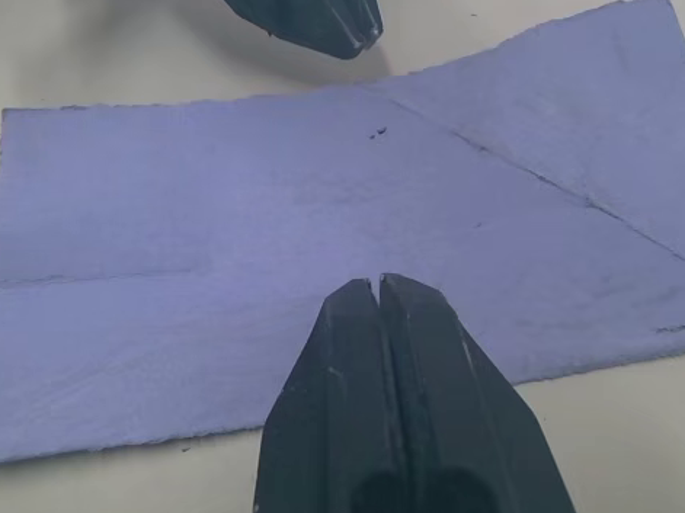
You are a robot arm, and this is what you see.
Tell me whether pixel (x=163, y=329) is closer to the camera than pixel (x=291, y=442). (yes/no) no
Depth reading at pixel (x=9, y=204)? 11.6cm
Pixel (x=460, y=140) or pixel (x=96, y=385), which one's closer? pixel (x=96, y=385)
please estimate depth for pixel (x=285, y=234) 11.5cm
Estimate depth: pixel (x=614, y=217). 11.2cm
